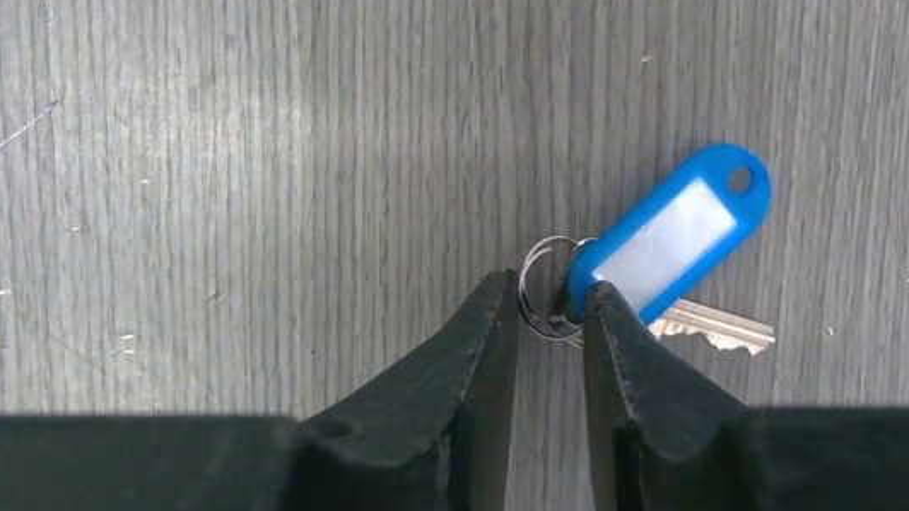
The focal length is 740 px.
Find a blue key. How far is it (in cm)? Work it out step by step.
Position in the image: (704, 207)
Edges: (641, 202), (703, 275)
Span in the image = √((703 − 641)² + (275 − 202)²) = 96 px
Real span ≈ 1.9 cm
Depth = focal length × real span ÷ span in the image = 740 × 1.9 ÷ 96 = 14.6 cm
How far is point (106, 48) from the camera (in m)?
0.13
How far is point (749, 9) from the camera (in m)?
0.16
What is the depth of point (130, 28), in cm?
12.8
